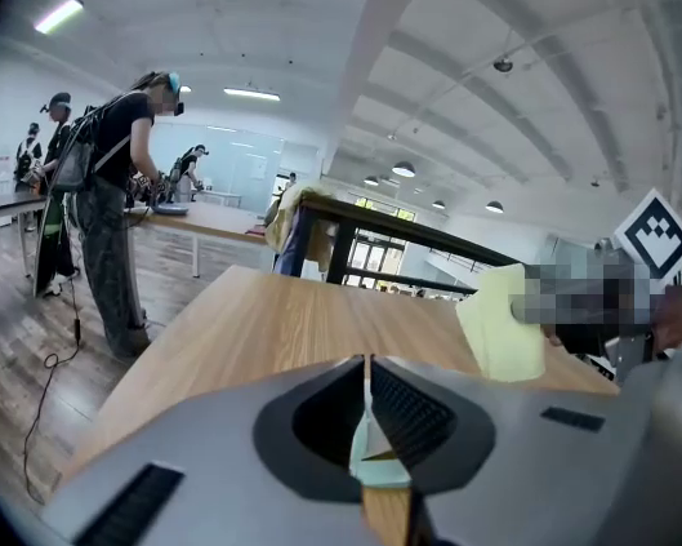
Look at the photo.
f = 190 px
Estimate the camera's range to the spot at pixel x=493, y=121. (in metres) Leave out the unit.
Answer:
2.40
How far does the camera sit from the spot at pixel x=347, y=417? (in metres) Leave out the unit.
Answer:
0.09
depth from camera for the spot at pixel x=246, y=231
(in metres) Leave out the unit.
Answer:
0.98
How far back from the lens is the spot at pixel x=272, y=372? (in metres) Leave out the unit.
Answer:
0.26
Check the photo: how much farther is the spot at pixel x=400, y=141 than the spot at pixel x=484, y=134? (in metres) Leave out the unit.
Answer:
1.38
